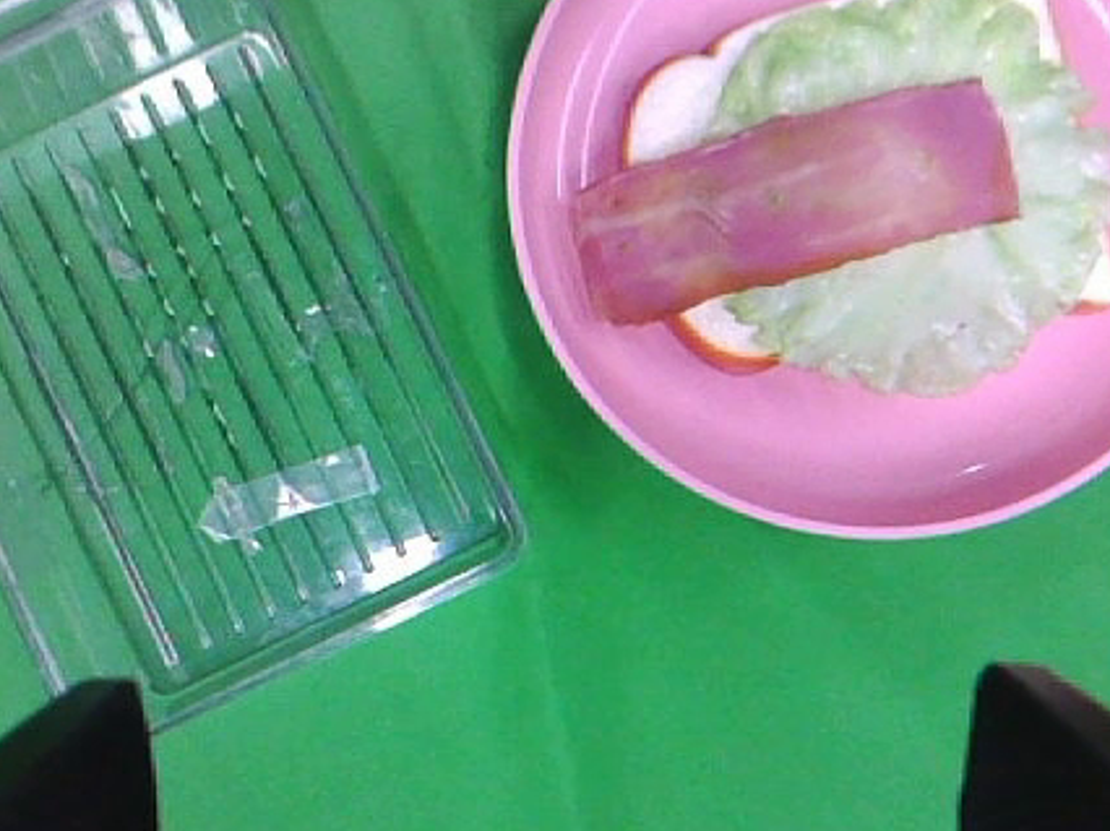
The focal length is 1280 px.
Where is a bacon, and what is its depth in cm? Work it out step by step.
Position in the image: (806, 194)
Edges: (583, 257), (1004, 137)
Span in pixels = sqrt((1004 - 583)^2 + (257 - 137)^2) = 438 px
Real span: about 12.2 cm
Depth = focal length * real span / span in pixels = 1280 * 12.2 / 438 = 35.7 cm
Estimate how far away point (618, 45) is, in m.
0.385
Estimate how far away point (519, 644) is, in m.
0.394
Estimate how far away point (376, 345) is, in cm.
39.6
